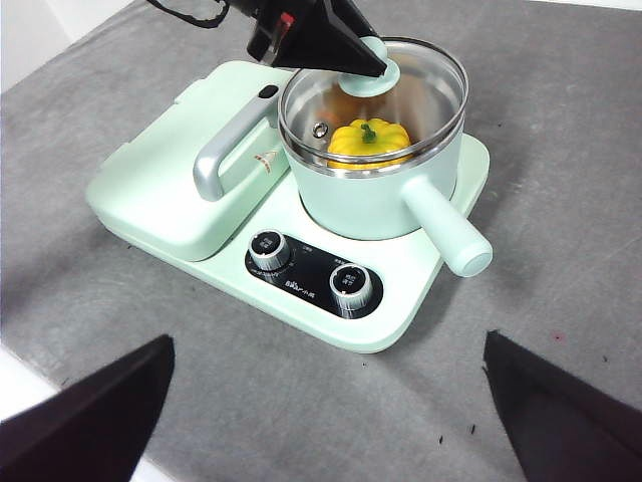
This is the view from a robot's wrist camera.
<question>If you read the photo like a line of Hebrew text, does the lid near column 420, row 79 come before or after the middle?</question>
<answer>before</answer>
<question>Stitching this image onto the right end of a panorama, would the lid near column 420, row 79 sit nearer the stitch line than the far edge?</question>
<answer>no</answer>
